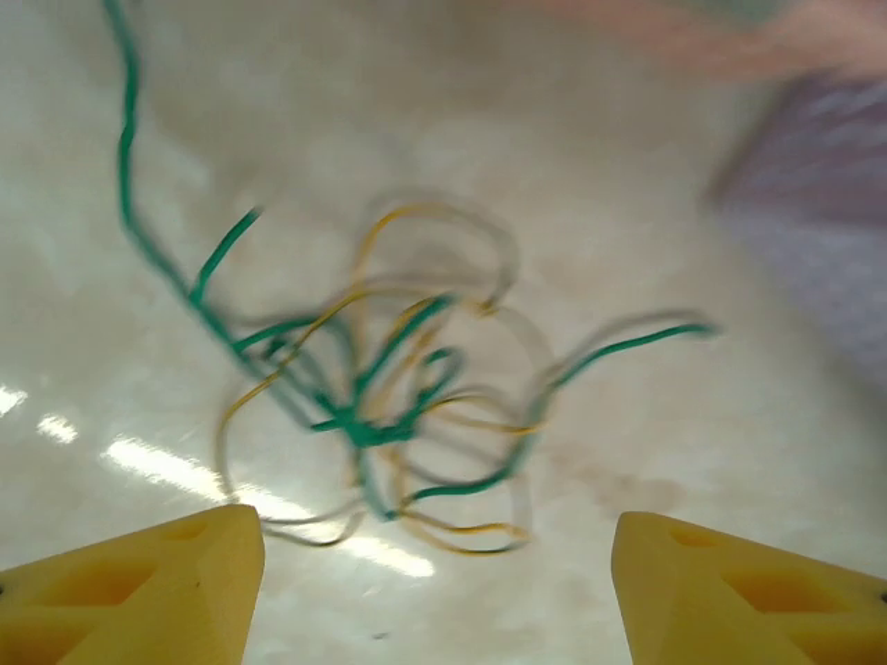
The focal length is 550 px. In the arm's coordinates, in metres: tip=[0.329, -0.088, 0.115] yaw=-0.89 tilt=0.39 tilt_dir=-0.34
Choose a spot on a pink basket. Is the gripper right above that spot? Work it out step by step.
Pink basket: at (839, 35)
Where the gripper would land: (340, 367)
Offset right in the image ~ 0.091 m
Offset up in the image ~ 0.088 m
Image right, in the arm's axes = (cos(yaw), sin(yaw)) = (cos(-0.89), sin(-0.89)) = (0.629, -0.777)
Image up, in the arm's axes = (-sin(yaw), cos(yaw)) = (0.777, 0.629)
Move = offset right * image right + offset up * image up = 0.091 * (0.629, -0.777) + 0.088 * (0.777, 0.629) = (0.126, -0.015) m
New position = tip + move = (0.329, -0.088) + (0.126, -0.015) = (0.455, -0.103) m
Distance to move = sqrt(0.126**2 + (-0.015)**2) = 0.127 m
Lined up (within 0.02 m)? 0.127 >= 0.02, so no
